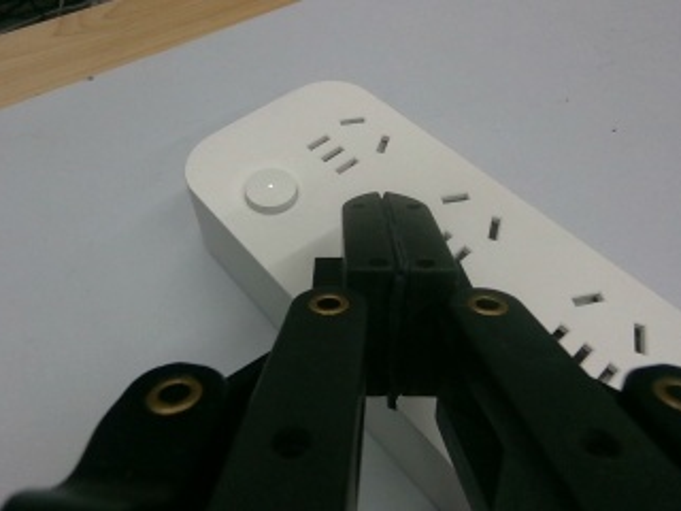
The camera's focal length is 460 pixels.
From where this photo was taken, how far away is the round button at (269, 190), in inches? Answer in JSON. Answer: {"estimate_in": 5.0}
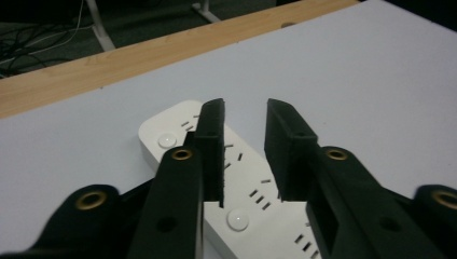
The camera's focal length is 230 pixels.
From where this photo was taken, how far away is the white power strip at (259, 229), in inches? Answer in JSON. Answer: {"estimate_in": 6.1}
